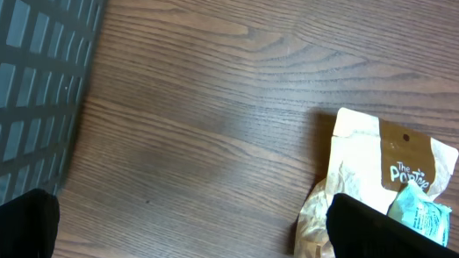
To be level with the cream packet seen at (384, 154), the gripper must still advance 5.5 inches.
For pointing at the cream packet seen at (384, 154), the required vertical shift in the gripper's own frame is down.
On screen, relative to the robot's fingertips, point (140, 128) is higher.
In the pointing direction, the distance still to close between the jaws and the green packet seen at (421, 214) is 4.0 inches.
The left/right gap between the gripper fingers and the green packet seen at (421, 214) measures 7.6 inches right.
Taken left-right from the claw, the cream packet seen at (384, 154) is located 7.0 inches right.
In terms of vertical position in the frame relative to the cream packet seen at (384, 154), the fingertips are further down.
